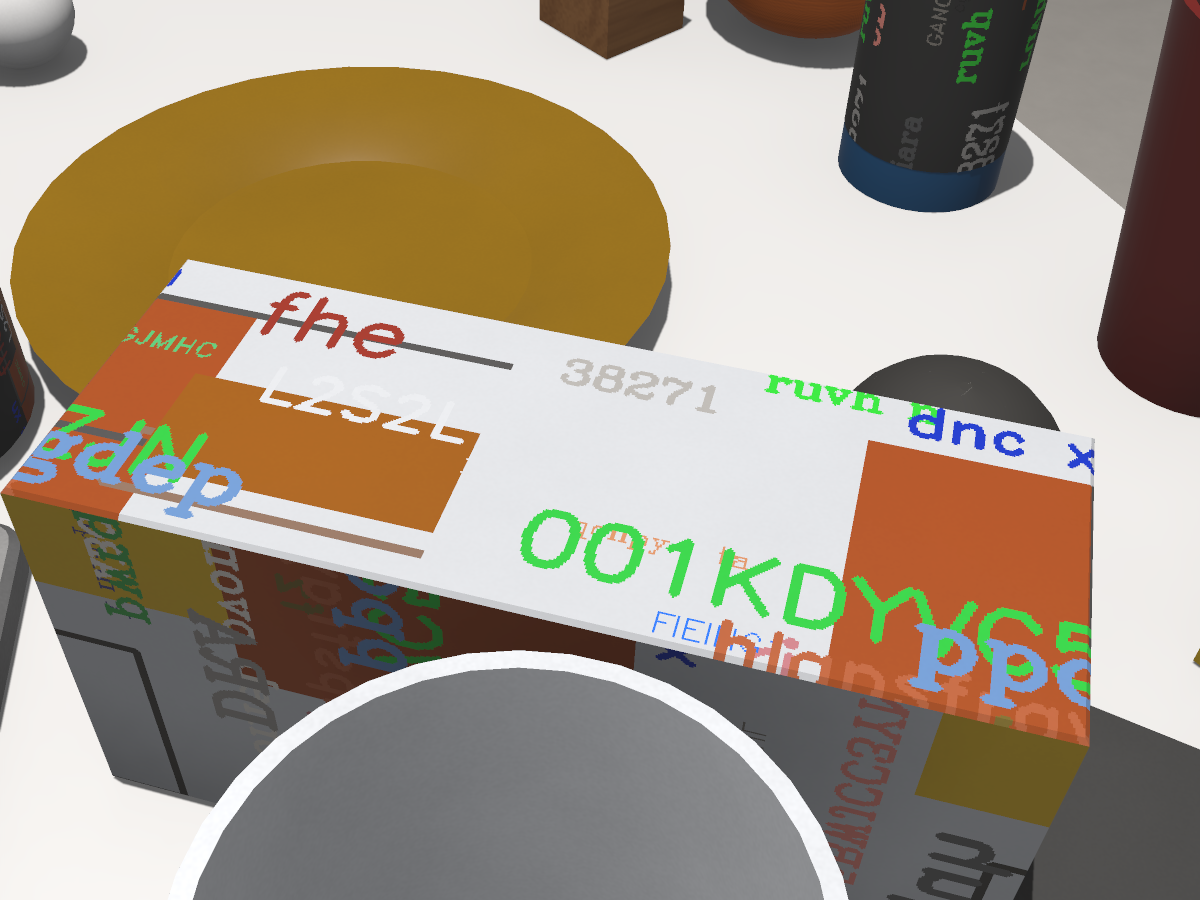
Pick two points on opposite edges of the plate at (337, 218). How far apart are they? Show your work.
True size ≈ 18.6 cm
Opposite edges: (14, 247), (655, 191)
Size in the image = √((655 - 14)² + (247 - 191)²) = 643 px
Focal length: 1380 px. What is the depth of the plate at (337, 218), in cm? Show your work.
Depth = focal length · true size / size in the image = 1380 · 18.6 / 643 = 39.9 cm
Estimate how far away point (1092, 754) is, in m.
0.30
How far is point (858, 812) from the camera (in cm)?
22.5
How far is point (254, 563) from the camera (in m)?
0.22
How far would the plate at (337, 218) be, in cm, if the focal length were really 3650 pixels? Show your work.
Depth = focal length · true size / size in the image = 3650 · 18.6 / 643 = 105.6 cm
